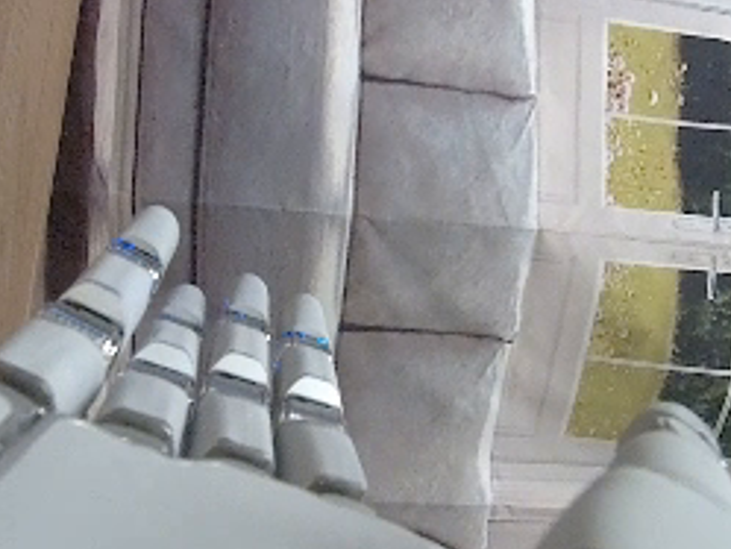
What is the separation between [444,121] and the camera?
53.9cm

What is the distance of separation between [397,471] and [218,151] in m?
0.295

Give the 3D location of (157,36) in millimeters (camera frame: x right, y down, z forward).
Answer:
(-165, -172, 523)

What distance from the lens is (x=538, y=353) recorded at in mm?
569

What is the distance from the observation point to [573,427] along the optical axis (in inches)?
23.27

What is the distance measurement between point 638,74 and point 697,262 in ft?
0.520

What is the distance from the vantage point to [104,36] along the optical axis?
0.518 metres

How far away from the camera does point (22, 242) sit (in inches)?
18.09

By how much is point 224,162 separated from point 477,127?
20.6 cm

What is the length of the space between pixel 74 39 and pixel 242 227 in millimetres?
186

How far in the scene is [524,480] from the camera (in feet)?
1.941

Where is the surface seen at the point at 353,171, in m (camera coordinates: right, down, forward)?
(-0.010, -0.075, 0.527)

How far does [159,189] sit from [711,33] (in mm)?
497

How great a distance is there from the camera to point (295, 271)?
53.0cm

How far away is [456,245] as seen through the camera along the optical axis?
539 mm

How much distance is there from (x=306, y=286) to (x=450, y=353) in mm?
138

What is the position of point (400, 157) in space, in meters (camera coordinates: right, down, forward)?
(0.028, -0.086, 0.531)

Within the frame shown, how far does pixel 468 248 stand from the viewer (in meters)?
0.541
